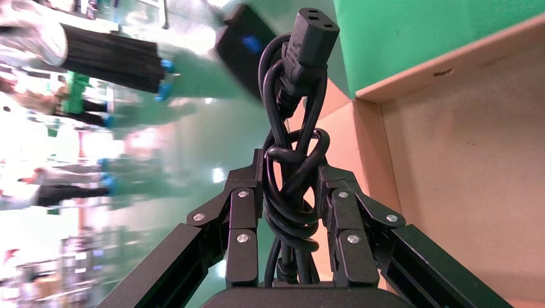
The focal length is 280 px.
Is the spot at (423, 292) nearer to the point the photo was taken from than the spot at (477, 129)? Yep
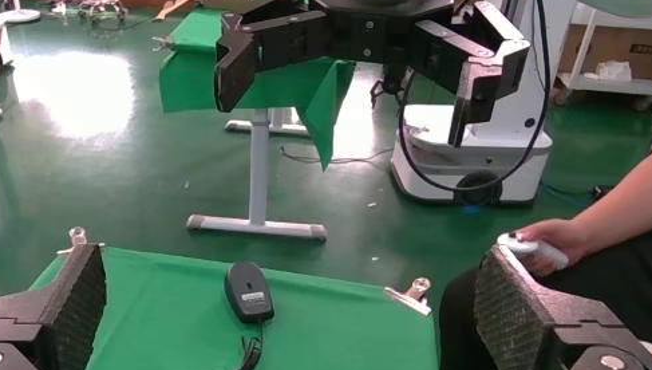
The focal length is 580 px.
Is the spot at (352, 122) nearer to the point the photo was taken from than the spot at (568, 103)? Yep
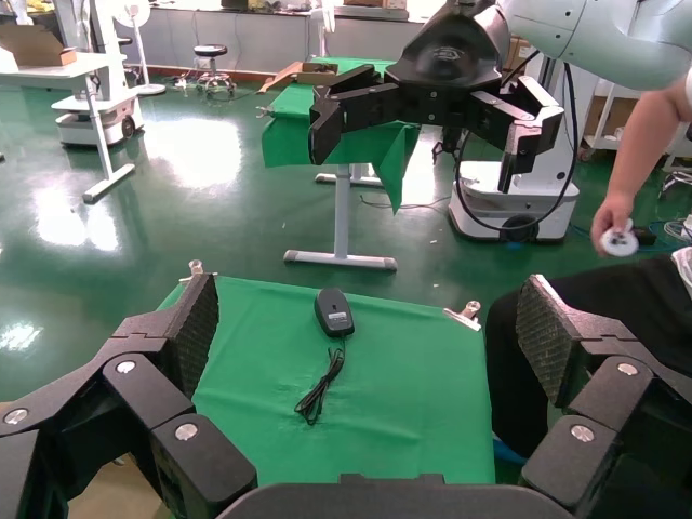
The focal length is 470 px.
Is the spot at (201, 243) nearer to the point the photo was taken from than the spot at (123, 87)? Yep
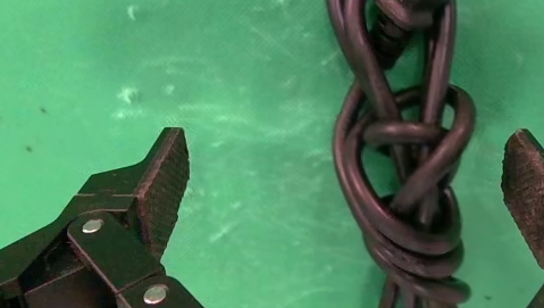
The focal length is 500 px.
Is the spot at (225, 80) nearer to the point the photo was taken from than the spot at (49, 247)? Nope
